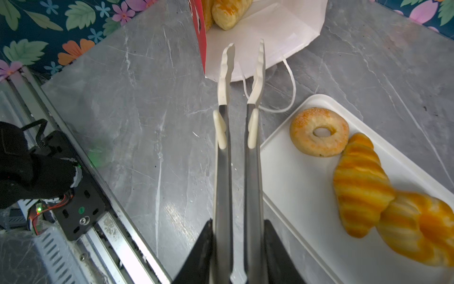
Should the camera swing right or left to bring the croissant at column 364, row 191 toward the centre of the view?
Answer: right
Pushing a blind up over this picture from the bottom, which disappears first: the croissant or the doughnut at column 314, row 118?
Answer: the croissant
If this photo were rotated 180 degrees, which would then sit nearer the bottom edge, the croissant or the doughnut?
Answer: the doughnut
If the gripper shifted slightly left, as seen from its camera, would its distance to the doughnut become larger or smaller?
Answer: larger
If each half of the frame held a separate inventory, which half's inventory, left or right, would contain the doughnut?
Answer: right
If the camera had to face away from the croissant, which way would it rotate, right or left?
Answer: left
